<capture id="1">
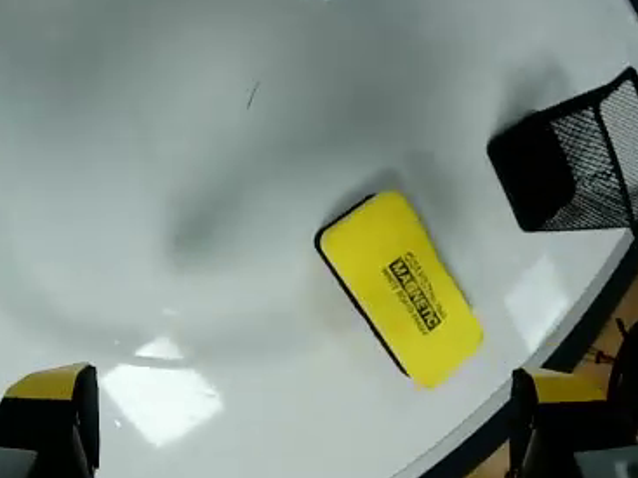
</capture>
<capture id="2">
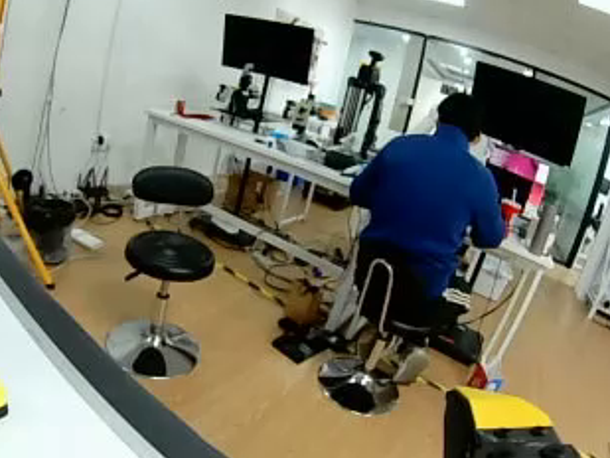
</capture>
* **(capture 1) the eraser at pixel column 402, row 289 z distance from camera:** 18.3 cm.
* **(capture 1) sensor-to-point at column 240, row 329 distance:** 19.3 cm.
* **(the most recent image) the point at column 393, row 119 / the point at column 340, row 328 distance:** 438.9 cm.
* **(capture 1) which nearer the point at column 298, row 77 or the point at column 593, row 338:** The point at column 298, row 77.
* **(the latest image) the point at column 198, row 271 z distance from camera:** 130.9 cm.
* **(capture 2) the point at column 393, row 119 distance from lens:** 576.5 cm.
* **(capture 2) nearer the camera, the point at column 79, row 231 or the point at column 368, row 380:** The point at column 368, row 380.
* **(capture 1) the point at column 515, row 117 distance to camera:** 23.1 cm.
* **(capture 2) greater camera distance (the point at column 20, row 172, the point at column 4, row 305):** The point at column 20, row 172.
